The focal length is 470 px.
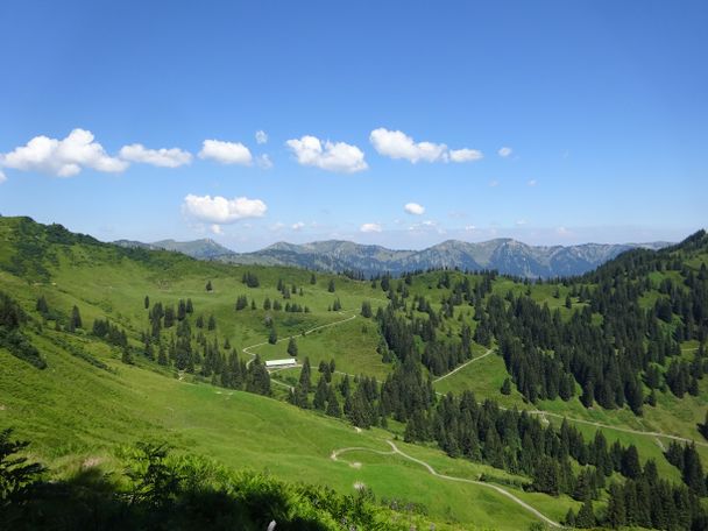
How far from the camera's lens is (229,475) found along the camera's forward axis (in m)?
18.9

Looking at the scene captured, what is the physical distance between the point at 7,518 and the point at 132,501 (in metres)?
3.94

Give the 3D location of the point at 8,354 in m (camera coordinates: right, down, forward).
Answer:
(-37.02, 9.55, 50.75)

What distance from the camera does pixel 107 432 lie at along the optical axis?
1730 inches

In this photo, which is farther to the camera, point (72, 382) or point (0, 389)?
point (72, 382)

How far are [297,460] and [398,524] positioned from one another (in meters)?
40.3

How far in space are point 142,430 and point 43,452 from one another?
3073 centimetres

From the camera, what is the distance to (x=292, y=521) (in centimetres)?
1502

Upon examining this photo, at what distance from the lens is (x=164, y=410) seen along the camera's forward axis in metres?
70.4

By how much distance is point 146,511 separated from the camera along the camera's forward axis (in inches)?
500

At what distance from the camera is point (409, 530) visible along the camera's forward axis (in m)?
20.6

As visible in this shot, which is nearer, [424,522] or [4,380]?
[424,522]

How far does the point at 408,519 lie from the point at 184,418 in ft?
188

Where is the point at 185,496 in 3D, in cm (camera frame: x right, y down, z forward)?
(-515, 708, 1450)

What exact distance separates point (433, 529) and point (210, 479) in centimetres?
1148

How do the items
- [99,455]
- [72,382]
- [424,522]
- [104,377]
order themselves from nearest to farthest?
[99,455] → [424,522] → [72,382] → [104,377]

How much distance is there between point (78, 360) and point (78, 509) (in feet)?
229

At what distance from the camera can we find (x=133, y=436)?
46.5m

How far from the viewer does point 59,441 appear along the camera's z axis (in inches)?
1357

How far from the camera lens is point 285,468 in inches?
2063

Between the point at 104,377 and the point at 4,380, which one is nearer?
the point at 4,380

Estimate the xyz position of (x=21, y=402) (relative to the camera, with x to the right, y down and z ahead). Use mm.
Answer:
(-28490, 11725, 40562)

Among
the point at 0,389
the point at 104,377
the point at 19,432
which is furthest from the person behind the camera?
the point at 104,377
